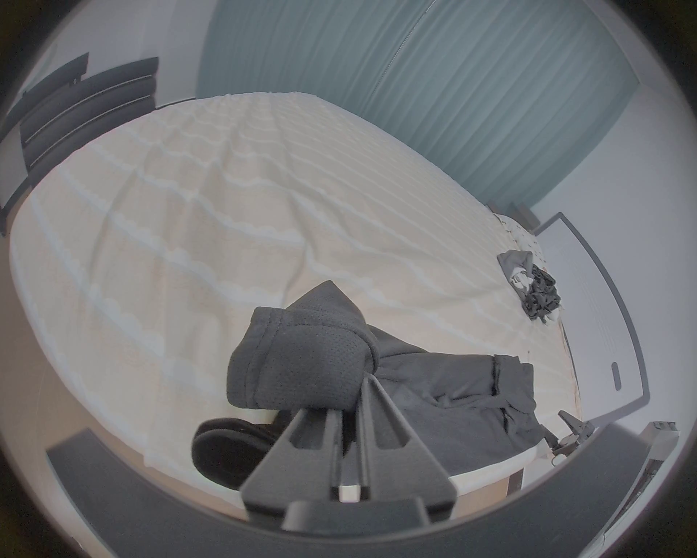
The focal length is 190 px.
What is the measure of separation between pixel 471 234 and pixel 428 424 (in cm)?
62.2

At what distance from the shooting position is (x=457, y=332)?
0.872ft

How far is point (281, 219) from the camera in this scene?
0.220 metres

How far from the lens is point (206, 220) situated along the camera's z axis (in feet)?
0.568

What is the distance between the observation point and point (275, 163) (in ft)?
0.919

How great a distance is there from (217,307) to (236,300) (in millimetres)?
18

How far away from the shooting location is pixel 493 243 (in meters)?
0.685

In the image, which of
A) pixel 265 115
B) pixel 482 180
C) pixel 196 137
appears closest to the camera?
pixel 196 137

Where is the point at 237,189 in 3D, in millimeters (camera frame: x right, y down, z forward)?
(-148, -121, 215)

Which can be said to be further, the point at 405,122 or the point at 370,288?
the point at 405,122

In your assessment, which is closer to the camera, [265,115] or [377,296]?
[377,296]

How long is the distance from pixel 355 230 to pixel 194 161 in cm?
27.6

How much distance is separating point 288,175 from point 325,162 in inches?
4.95

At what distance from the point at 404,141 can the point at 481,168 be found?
67.9 cm

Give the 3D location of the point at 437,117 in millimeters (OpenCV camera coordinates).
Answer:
(656, -1188, 1031)

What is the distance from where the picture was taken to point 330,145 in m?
0.435

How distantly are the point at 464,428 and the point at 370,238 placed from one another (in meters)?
0.282

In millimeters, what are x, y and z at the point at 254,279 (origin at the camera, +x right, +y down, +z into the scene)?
(-88, 0, 166)

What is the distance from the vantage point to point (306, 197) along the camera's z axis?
10.49 inches

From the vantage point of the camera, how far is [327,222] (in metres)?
0.257

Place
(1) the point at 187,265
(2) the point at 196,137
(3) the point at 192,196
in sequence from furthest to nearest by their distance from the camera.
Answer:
(2) the point at 196,137, (3) the point at 192,196, (1) the point at 187,265

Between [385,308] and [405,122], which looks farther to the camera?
[405,122]

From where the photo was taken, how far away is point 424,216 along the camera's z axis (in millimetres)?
436
